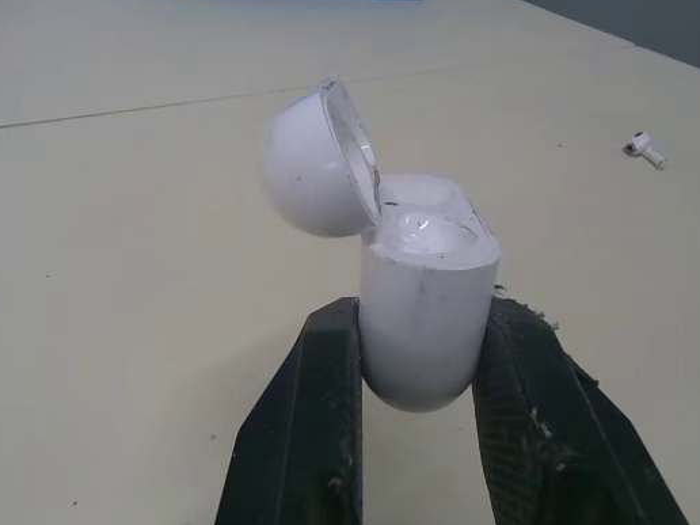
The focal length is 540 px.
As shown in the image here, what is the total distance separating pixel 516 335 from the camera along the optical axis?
7.5cm

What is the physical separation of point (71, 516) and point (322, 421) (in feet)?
0.310

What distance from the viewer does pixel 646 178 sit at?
12.56 inches

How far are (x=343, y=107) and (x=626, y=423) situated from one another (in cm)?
5.9

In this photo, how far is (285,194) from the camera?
3.02 inches

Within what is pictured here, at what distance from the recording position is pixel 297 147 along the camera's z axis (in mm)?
74

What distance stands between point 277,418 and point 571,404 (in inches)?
1.43

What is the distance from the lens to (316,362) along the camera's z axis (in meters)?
0.072

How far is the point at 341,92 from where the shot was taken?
8.5cm

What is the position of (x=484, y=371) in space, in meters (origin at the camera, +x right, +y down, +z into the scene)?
(0.020, 0.016, 0.079)

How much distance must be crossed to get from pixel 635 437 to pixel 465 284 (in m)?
0.028

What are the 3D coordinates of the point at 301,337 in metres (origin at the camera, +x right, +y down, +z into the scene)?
(-0.007, 0.011, 0.079)

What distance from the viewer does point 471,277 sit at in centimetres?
7.3

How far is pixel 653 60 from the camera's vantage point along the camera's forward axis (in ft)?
1.915

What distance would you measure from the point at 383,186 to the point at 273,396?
1.44 inches

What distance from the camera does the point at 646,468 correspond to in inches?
2.34

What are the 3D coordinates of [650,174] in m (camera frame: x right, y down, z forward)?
(0.188, -0.055, 0.325)
